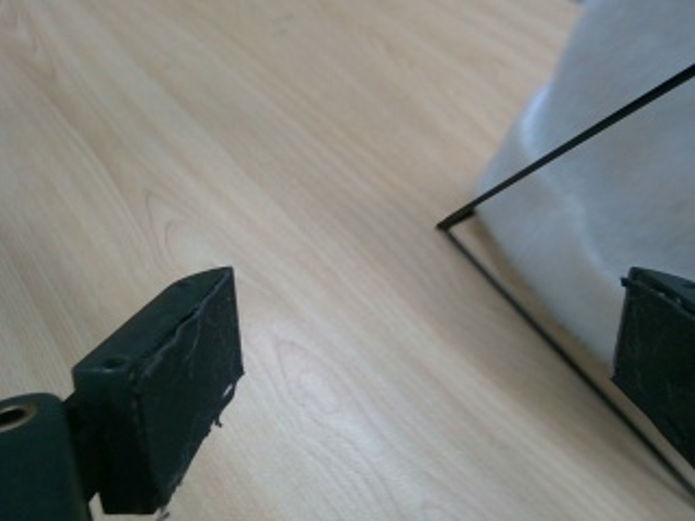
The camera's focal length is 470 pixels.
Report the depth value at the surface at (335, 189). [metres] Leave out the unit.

0.298

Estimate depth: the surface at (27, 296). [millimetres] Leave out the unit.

245

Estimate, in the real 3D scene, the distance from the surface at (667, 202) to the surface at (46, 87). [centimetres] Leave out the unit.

39.0

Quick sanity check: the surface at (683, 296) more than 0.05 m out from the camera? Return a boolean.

true

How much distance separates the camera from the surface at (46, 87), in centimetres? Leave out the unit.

34.8

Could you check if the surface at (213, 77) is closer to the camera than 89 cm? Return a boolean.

true

